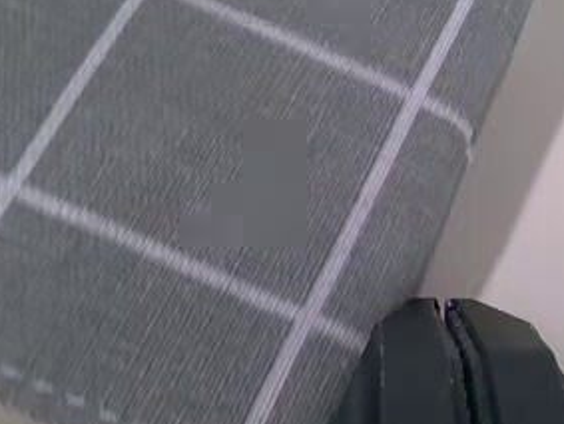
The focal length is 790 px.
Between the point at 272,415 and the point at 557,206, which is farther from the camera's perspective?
the point at 557,206

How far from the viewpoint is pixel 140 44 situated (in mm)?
104

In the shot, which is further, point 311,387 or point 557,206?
point 557,206

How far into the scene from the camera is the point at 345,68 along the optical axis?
104 mm

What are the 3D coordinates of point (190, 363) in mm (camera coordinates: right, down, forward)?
(-9, 16, 83)

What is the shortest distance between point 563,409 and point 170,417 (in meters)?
0.039

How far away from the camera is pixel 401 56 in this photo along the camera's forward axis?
105 mm

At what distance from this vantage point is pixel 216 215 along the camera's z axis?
0.092m

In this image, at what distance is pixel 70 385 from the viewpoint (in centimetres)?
8.2

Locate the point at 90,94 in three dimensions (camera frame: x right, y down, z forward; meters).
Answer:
(-0.023, -0.014, 0.100)

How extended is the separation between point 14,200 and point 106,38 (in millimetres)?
25

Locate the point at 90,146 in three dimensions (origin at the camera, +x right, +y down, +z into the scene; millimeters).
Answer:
(-22, -8, 96)

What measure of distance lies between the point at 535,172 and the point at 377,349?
0.060 meters

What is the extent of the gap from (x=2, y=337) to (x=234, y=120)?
37mm

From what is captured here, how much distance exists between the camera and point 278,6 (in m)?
0.109

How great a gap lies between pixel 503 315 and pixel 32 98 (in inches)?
2.42

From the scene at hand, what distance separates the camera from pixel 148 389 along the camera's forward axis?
8.2cm

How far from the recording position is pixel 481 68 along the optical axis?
0.107 meters

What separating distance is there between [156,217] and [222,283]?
11 millimetres

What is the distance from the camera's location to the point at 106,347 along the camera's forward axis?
84 mm
